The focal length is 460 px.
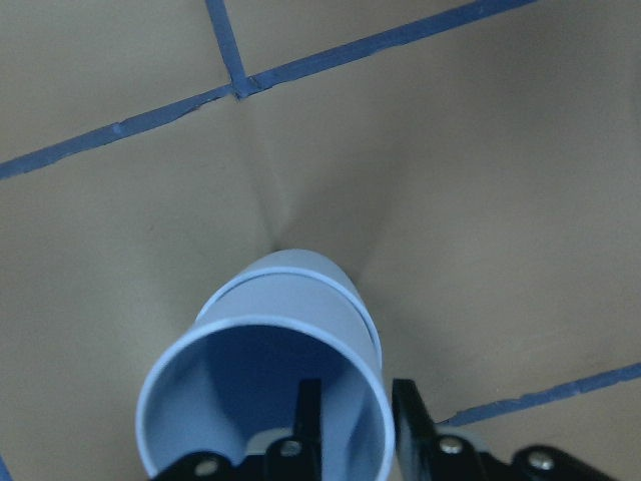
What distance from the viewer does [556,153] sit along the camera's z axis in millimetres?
271

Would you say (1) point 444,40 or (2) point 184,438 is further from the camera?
(1) point 444,40

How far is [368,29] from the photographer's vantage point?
26.2 centimetres

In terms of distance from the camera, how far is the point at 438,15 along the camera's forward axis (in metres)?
0.26

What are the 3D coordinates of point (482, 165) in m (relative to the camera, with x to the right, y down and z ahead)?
(0.092, -0.042, 0.273)

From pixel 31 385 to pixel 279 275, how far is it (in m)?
0.22

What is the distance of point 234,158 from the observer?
0.28m

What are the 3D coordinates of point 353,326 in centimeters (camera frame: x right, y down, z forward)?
(0.9, 3.2, 16.5)

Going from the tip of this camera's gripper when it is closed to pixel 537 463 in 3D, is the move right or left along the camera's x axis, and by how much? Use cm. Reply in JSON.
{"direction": "right", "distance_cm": 3.6}

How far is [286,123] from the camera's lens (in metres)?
0.27

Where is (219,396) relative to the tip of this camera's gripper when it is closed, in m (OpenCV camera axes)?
(-0.054, 0.004, 0.026)

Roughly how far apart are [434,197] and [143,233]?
0.18 metres

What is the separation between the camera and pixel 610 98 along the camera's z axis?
0.27 m

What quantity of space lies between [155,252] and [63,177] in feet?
0.23

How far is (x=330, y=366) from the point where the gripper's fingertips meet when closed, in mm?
56

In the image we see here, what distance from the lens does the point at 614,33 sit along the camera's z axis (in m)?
0.26

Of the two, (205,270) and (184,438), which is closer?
(184,438)

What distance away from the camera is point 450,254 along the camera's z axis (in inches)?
11.12

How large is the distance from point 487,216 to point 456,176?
31mm

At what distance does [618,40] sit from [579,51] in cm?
2.2

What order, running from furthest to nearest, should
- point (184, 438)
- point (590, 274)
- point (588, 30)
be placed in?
point (590, 274) > point (588, 30) > point (184, 438)

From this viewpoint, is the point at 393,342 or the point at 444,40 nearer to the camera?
the point at 444,40

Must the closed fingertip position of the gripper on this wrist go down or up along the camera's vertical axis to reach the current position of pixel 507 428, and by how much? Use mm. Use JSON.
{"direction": "down", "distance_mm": 64}

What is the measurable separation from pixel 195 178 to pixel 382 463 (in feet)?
0.67

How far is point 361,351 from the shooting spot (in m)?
0.14

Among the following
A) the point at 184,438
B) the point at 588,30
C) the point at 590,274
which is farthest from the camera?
the point at 590,274

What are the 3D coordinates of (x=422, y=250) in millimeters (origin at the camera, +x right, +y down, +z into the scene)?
(58, 8, 283)
